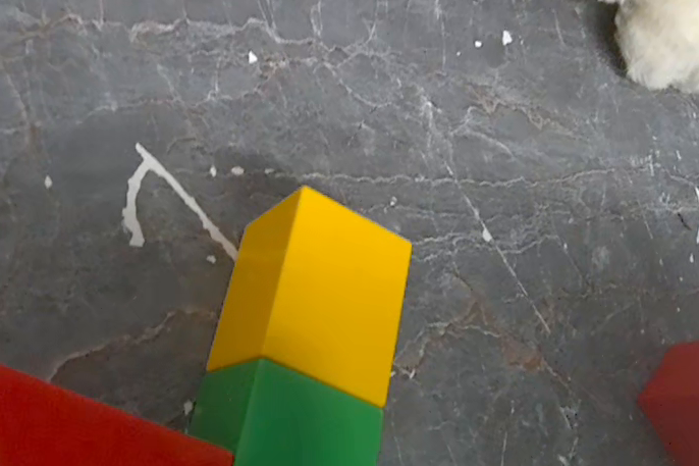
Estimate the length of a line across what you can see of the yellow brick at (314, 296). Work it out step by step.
Physical span ≈ 3.7 cm
Endpoints: (299, 371), (335, 202)
Span in the image = √((335 - 299)² + (371 - 202)²) = 173 px
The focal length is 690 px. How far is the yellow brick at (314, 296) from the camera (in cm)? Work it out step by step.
Depth = focal length × physical span / span in the image = 690 × 3.7 / 173 = 14.8 cm
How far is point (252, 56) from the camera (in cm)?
20.0
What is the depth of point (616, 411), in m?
0.227
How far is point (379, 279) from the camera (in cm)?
15.8
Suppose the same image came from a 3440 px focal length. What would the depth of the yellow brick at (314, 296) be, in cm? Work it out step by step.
Depth = focal length × physical span / span in the image = 3440 × 3.7 / 173 = 73.6 cm
